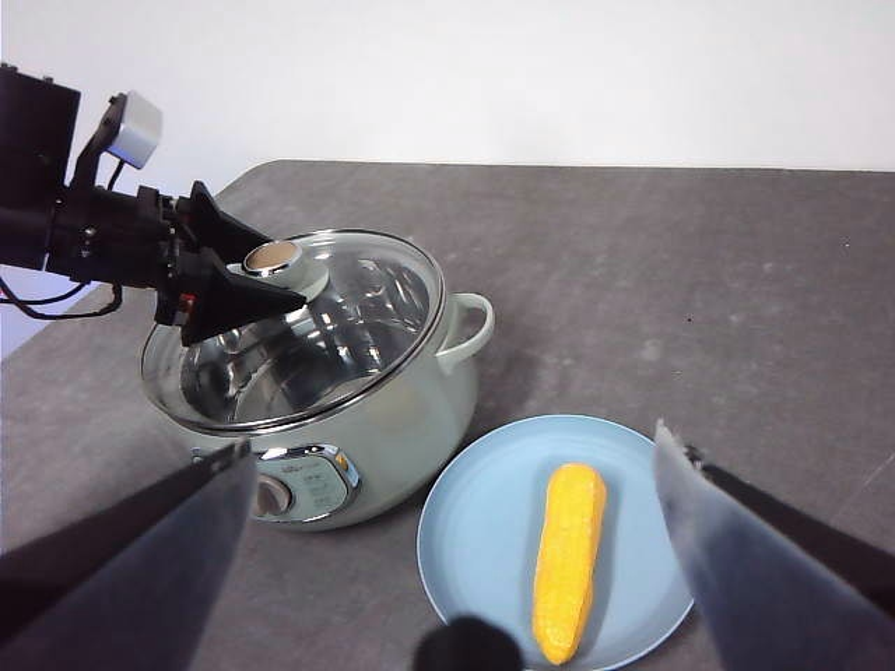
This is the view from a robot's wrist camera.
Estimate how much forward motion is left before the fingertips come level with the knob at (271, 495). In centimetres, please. Around 23.8 cm to go.
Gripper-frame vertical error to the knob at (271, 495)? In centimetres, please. For the arm to point straight at the knob at (271, 495), its up/down shift in the gripper frame is 18.1 cm down.
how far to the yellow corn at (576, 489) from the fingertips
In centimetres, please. Around 32.2 cm to the yellow corn at (576, 489).
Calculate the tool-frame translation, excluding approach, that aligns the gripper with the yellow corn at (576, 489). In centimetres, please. The in-plane displacement from the gripper axis to the yellow corn at (576, 489) amounts to 8.2 cm to the right and 18.5 cm down.
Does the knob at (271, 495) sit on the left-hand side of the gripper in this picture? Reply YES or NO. YES
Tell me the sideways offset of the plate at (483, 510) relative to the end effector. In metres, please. Roughly 0.019 m to the right for the plate at (483, 510).
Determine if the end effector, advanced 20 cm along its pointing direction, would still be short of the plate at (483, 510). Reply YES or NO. YES
